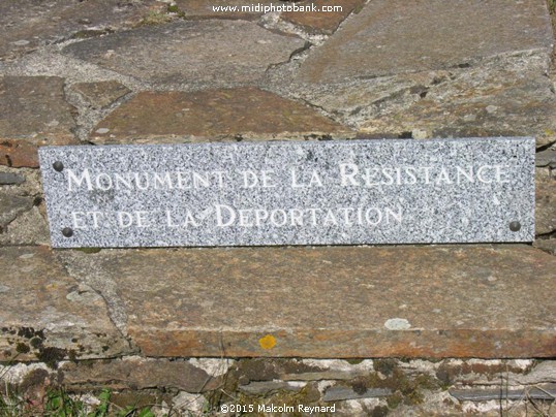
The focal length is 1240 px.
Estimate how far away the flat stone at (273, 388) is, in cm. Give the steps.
Endpoints: (239, 389), (306, 385)
Actual size ~ 11.7 cm
Size in pixels = sqrt((306 - 239)**2 + (389 - 385)**2) = 67 px
Distance = focal length * actual size / size in pixels = 1240 * 11.7 / 67 = 216.5 cm
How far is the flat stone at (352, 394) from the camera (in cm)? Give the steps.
Endpoints: (323, 394), (390, 390)
Actual size ~ 11.6 cm
Size in pixels = sqrt((390 - 323)**2 + (394 - 390)**2) = 67 px
Distance = focal length * actual size / size in pixels = 1240 * 11.6 / 67 = 214.7 cm
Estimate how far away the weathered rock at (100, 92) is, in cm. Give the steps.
Endpoints: (72, 92), (129, 88)
Actual size ~ 11.6 cm
Size in pixels = sqrt((129 - 72)**2 + (92 - 88)**2) = 57 px
Distance = focal length * actual size / size in pixels = 1240 * 11.6 / 57 = 252.4 cm
